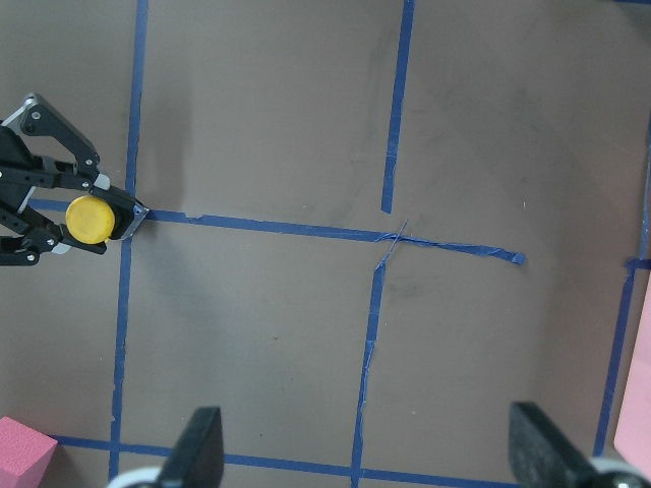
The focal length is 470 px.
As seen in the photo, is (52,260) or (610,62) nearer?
(610,62)

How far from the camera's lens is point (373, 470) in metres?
0.471

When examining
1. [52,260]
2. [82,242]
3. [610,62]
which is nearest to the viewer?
[82,242]

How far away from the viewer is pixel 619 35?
42.1 cm

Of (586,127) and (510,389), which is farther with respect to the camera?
(510,389)

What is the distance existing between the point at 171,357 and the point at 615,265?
434 mm

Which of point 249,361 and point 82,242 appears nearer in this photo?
point 82,242

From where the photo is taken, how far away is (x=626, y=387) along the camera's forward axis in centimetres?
45.5

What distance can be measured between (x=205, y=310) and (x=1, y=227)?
210 millimetres

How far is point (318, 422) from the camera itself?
1.531 feet

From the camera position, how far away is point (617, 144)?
432mm

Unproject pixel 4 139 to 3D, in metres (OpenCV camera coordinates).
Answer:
(-0.212, -0.070, 0.310)

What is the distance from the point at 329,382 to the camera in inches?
18.19

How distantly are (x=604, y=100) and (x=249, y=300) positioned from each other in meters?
0.376

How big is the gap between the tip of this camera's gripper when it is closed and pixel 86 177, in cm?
29.4

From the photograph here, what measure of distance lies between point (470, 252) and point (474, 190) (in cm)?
5.8

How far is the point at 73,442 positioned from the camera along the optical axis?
1.557 feet

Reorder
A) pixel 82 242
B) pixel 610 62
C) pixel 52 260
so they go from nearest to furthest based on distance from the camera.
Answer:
1. pixel 82 242
2. pixel 610 62
3. pixel 52 260

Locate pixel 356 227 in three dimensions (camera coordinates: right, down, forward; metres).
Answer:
(0.028, -0.017, 0.445)

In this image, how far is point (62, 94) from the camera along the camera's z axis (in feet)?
1.435

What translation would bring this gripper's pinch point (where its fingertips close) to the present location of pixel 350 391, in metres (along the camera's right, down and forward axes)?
(0.011, 0.086, 0.302)

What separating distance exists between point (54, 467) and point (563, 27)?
0.648 m

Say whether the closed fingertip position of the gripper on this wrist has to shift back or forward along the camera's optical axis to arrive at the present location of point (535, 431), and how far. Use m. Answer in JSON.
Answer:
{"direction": "back", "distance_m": 0.033}

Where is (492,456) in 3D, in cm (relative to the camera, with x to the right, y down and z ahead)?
(16.4, 20.9, 46.6)

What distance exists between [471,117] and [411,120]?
0.179 feet

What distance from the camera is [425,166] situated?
437mm

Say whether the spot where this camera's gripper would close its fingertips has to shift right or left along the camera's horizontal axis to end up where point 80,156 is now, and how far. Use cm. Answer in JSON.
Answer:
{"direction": "left", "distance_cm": 19.1}
